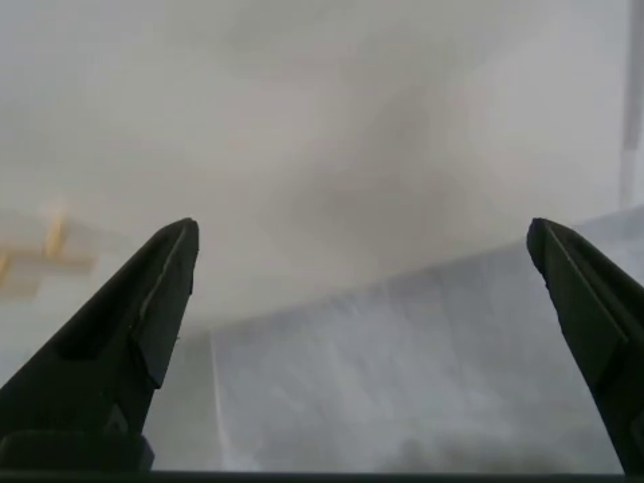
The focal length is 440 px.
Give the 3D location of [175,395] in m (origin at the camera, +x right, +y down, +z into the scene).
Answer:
(-0.290, 0.305, 0.877)

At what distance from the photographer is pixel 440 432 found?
716mm

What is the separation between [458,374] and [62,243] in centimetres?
61.7

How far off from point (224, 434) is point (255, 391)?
11.0 centimetres

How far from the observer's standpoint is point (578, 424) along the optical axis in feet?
1.980

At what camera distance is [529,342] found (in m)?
0.660

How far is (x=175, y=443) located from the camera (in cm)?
84.9

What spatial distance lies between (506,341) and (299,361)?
403 millimetres

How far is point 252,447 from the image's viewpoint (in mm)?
929

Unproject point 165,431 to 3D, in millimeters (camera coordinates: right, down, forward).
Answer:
(-297, 362, 843)

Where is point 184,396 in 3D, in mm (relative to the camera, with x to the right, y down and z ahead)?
(-276, 313, 891)

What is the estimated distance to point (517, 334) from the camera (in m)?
0.672

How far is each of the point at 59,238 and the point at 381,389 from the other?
2.079 ft

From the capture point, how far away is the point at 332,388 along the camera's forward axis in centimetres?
84.4

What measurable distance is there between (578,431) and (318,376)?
0.449 m

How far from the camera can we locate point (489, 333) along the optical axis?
2.284 feet

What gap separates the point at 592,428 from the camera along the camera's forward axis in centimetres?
59.6

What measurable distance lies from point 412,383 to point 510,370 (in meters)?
0.165
